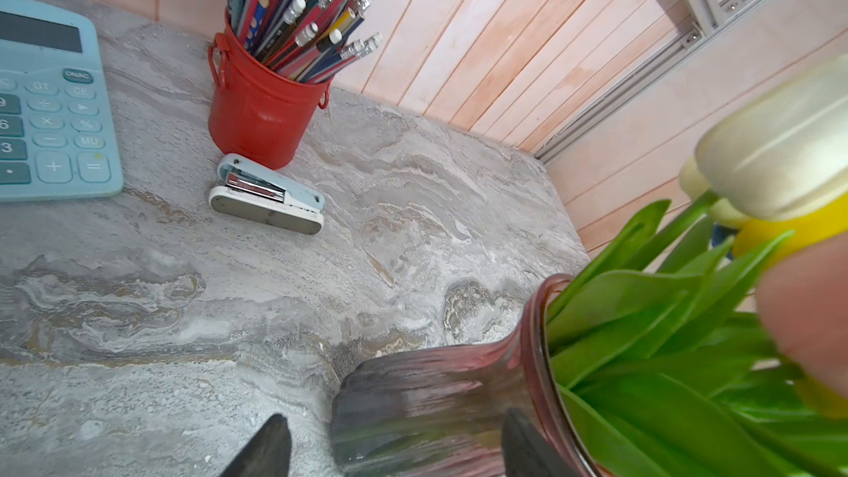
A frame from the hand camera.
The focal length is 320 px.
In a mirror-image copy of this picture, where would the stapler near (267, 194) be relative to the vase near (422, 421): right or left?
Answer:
right
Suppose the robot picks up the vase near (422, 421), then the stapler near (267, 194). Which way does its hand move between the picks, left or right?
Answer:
left
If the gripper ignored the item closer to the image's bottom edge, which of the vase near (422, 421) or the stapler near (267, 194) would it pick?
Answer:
the stapler
